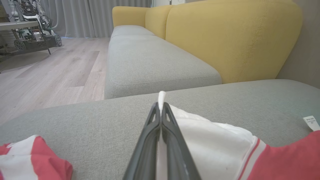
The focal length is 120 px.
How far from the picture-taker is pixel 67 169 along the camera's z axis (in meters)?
0.150

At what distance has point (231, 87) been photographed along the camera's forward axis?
0.395m

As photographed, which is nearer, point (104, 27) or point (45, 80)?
point (45, 80)

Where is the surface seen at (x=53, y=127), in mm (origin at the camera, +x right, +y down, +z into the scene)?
(-212, 63, 234)

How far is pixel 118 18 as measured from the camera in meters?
2.282

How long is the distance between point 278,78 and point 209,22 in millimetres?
500

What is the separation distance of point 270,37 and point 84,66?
167.9 centimetres

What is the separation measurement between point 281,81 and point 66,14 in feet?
12.695

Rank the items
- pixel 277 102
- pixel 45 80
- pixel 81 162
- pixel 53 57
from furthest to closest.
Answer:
pixel 53 57 → pixel 45 80 → pixel 277 102 → pixel 81 162

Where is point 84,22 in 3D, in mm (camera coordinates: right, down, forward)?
(-1820, -1750, 2833)

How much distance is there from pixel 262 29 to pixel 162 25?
3.928 ft

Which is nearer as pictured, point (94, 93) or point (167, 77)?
point (167, 77)

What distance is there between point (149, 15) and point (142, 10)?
41.3 centimetres

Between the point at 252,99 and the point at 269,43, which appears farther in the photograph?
the point at 269,43

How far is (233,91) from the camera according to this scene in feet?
1.194

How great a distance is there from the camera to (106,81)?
0.554 metres

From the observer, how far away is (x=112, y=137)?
0.702 feet

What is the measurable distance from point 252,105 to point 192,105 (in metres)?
0.150

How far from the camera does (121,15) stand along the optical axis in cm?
225.9

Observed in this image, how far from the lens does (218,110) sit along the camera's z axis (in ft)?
0.929

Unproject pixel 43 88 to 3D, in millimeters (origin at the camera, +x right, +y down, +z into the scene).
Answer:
(-1010, -67, 1017)

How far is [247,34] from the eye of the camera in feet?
1.661

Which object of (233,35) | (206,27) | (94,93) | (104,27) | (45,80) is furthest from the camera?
(104,27)
